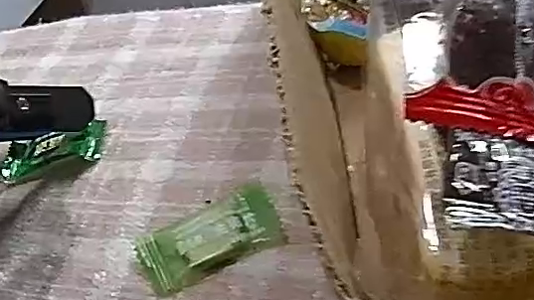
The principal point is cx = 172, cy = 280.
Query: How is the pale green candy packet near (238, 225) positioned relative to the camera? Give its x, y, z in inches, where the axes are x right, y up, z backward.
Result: (0.7, 0.2, -7.6)
